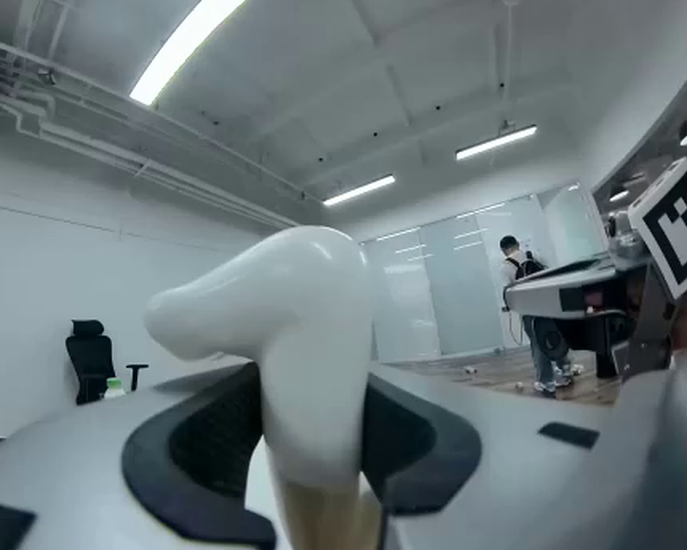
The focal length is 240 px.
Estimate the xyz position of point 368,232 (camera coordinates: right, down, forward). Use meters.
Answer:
(0.515, -0.859, 4.900)

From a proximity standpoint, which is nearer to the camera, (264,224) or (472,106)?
(472,106)

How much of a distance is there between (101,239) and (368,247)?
4362mm

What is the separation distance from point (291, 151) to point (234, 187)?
116.6 cm

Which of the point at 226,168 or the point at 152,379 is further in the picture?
the point at 226,168

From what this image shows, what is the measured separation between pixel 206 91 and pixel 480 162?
15.234 ft

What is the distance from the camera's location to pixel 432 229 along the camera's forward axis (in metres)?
4.426

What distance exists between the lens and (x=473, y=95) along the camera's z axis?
118.61 inches

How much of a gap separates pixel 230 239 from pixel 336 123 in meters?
2.436

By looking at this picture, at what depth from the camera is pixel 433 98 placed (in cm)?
303.5

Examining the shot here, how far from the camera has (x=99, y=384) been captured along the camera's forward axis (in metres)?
1.356

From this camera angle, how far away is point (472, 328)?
406.4 cm

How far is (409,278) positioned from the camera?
14.919 feet

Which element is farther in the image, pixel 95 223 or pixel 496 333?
pixel 496 333

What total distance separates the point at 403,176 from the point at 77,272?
5311 millimetres

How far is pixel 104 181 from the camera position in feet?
5.619

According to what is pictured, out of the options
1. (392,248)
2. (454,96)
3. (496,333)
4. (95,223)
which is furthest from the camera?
(392,248)

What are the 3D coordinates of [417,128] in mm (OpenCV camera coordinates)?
(1245, -2259, 3402)

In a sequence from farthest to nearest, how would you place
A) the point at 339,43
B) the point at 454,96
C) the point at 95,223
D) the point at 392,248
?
the point at 392,248, the point at 454,96, the point at 339,43, the point at 95,223

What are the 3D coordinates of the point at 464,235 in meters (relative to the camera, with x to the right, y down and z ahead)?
(2.181, -0.666, 4.193)

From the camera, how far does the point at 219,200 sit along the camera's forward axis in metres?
2.832

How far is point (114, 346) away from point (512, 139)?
18.094ft

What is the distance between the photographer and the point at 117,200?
1860 millimetres
